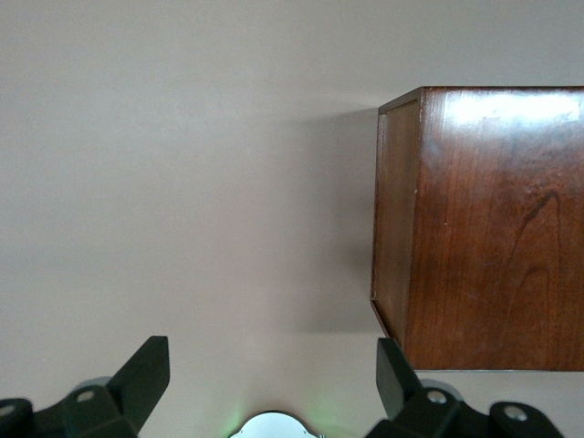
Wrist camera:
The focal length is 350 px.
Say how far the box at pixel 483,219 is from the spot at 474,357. The vector from the box at pixel 483,219 to the spot at 474,357 has a length of 0.176 meters.
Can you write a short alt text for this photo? A glossy brown boxy object against a pale plain surface, with two black gripper fingers at the bottom.
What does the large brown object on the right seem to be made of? Dark, polished wood
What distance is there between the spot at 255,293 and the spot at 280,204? The distance from the spot at 255,293 to the spot at 280,204 is 0.171 meters.
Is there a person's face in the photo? No, there's no face in the photo.
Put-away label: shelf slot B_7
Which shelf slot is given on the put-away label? Slot B_7
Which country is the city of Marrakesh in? Marrakesh is in Morocco.
